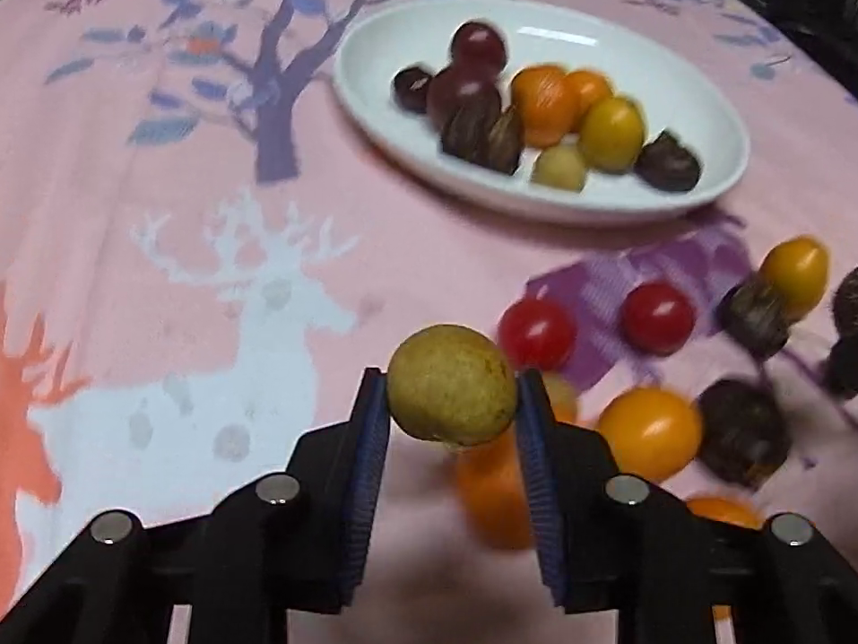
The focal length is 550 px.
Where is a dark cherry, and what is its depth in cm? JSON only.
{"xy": [480, 47], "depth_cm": 33.2}
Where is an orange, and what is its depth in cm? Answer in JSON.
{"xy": [648, 427], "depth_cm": 16.6}
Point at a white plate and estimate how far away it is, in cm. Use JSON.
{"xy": [394, 39], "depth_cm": 35.5}
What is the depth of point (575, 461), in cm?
8.7
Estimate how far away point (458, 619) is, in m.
0.14
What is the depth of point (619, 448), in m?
0.17
